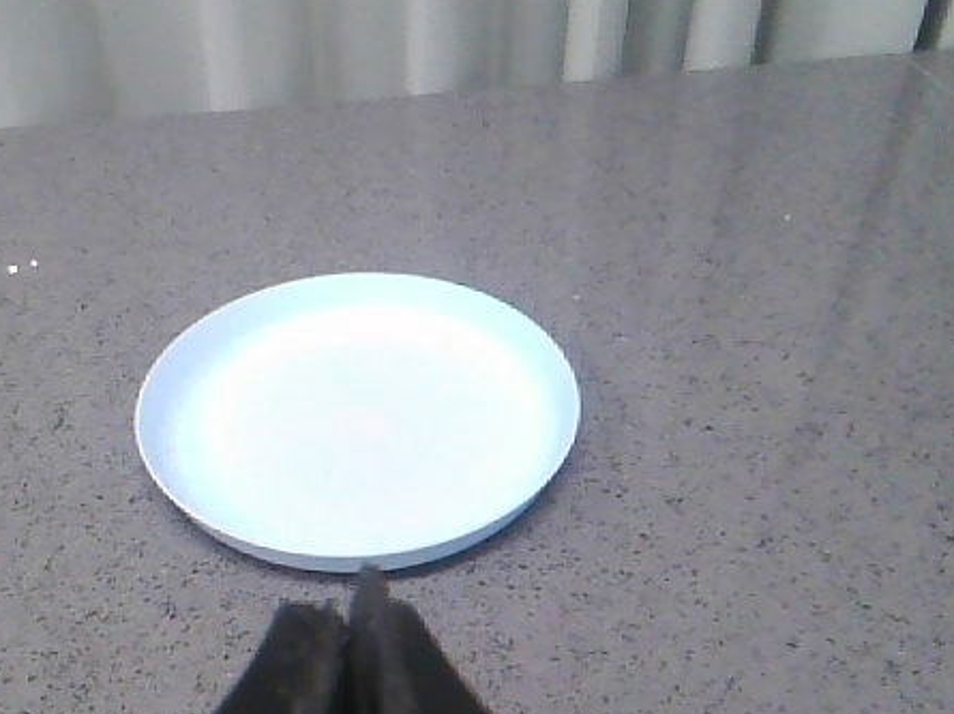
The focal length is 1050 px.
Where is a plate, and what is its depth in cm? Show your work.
Pixel: (346, 421)
Edges: (136, 422), (577, 422)
Span in pixels = 577 - 136 = 441 px
Real span ≈ 18.1 cm
Distance from the camera = focal length × real span / span in pixels = 1050 × 18.1 / 441 = 43.1 cm
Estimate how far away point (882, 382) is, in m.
0.456
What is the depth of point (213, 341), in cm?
48.4
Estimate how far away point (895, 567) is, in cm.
37.9
